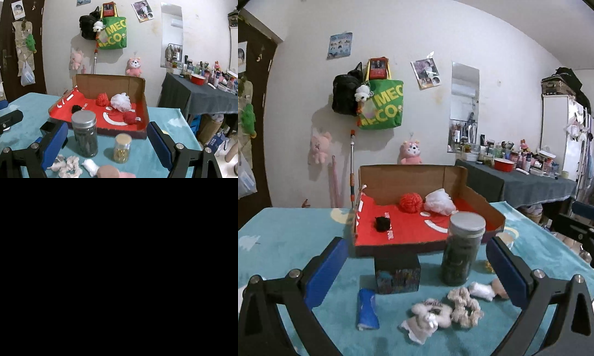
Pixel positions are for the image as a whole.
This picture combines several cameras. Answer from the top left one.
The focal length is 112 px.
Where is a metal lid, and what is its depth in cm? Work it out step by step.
Location: (84, 117)
Endpoints: (71, 119), (96, 119)
Apparent span = 96 - 71 = 25 px
Physical span ≈ 5.6 cm
Depth = focal length * physical span / apparent span = 112 * 5.6 / 25 = 25.1 cm
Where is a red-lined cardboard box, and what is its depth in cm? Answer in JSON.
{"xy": [145, 107], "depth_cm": 39.6}
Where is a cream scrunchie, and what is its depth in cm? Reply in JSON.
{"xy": [70, 168], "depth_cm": 21.7}
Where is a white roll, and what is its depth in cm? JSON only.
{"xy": [91, 167], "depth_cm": 22.6}
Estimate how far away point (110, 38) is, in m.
1.093
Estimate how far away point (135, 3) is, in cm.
103.0
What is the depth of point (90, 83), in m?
0.581
